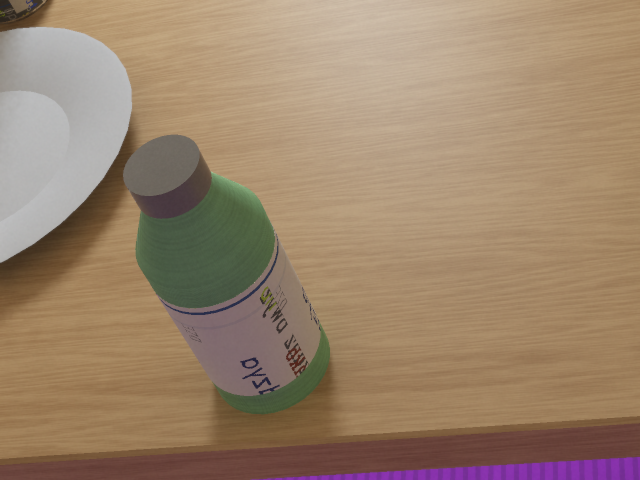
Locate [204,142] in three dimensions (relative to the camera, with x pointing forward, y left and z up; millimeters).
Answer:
(683, 60, 50)

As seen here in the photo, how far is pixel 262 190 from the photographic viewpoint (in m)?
0.649

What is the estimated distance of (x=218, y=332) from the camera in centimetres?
51.8

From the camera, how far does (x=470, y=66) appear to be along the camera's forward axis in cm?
66.2

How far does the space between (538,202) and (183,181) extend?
189mm

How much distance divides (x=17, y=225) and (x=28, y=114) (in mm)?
91

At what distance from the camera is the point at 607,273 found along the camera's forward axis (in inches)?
21.99

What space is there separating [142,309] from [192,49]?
0.587 feet

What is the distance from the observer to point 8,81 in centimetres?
75.4

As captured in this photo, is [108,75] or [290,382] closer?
[290,382]

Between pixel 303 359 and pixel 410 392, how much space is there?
0.153 ft

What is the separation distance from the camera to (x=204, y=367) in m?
0.552

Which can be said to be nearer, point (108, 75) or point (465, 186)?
point (465, 186)

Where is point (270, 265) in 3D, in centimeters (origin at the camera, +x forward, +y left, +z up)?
(51.2, 1.9, -1.0)

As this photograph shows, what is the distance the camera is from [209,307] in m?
0.506

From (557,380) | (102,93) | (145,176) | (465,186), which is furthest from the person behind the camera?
(102,93)

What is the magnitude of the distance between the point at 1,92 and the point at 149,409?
256mm

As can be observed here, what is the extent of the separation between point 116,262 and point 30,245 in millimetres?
44

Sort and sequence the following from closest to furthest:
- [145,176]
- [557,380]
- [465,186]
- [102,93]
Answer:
1. [145,176]
2. [557,380]
3. [465,186]
4. [102,93]

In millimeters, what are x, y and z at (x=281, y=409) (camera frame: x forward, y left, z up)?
(562, 16, -72)

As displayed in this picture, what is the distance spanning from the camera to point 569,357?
1.764 ft

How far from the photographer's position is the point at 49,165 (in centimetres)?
70.1
